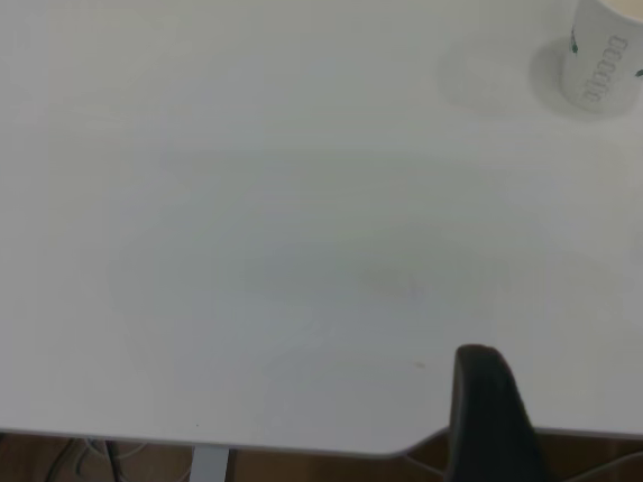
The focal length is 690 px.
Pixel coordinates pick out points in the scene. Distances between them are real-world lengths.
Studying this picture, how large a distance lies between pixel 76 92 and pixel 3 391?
0.810ft

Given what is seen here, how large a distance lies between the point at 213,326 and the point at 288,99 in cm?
20.1

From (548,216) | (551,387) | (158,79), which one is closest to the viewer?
(551,387)

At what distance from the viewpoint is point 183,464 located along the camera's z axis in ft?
4.068

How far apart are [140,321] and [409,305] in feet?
0.613

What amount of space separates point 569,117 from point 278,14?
0.262m

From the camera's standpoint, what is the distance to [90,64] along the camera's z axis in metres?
0.586

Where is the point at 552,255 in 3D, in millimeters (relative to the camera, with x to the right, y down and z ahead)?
(167, 10, 494)

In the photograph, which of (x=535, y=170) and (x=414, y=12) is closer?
(x=535, y=170)

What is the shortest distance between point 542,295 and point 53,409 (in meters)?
0.338

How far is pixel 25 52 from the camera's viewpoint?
59.4cm

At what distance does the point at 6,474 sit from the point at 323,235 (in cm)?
103.3

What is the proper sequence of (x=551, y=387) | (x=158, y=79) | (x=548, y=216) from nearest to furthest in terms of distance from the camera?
(x=551, y=387) < (x=548, y=216) < (x=158, y=79)

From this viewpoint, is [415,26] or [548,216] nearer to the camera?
[548,216]

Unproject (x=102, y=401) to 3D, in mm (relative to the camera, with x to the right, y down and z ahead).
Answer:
(-143, 106, 460)

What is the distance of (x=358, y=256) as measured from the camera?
1.638 ft

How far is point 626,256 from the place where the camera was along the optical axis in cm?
49.2

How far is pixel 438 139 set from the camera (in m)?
0.542

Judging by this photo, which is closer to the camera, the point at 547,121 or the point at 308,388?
the point at 308,388

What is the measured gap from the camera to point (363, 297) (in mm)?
485

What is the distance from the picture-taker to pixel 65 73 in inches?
22.94

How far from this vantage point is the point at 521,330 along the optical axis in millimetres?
470

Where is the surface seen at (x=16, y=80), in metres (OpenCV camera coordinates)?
(-0.252, -0.133, 0.581)
